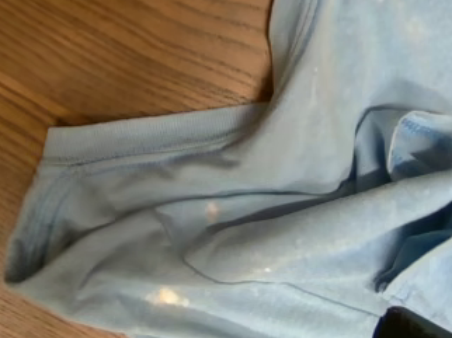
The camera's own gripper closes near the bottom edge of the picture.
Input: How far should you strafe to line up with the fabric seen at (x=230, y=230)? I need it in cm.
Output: Right 3.5cm
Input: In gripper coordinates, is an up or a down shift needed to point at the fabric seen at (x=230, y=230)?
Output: Down
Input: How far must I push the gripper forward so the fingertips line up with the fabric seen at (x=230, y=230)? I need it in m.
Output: Approximately 0.119m
